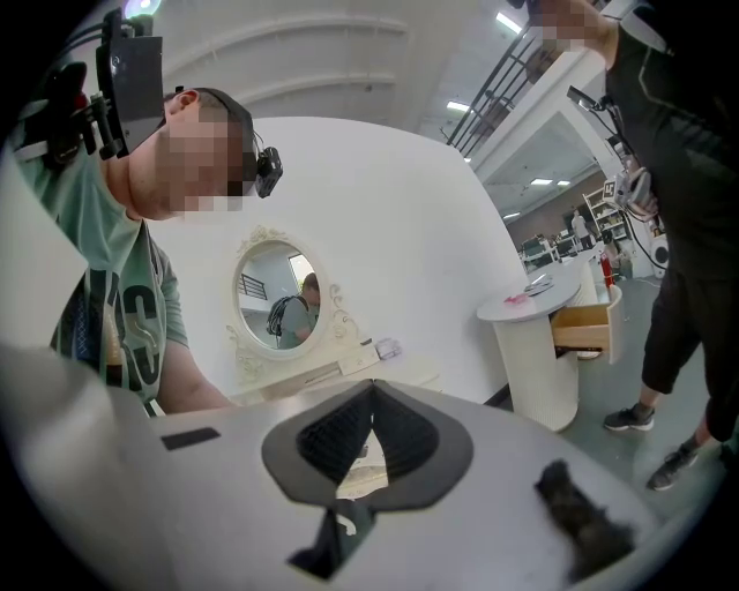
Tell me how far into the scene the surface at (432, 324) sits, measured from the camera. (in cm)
95cm.

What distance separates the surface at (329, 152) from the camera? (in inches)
39in.

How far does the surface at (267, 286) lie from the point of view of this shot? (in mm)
838mm.

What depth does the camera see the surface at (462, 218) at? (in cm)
112cm.

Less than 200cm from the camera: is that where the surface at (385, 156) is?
Yes.

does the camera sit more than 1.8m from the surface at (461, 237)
No.

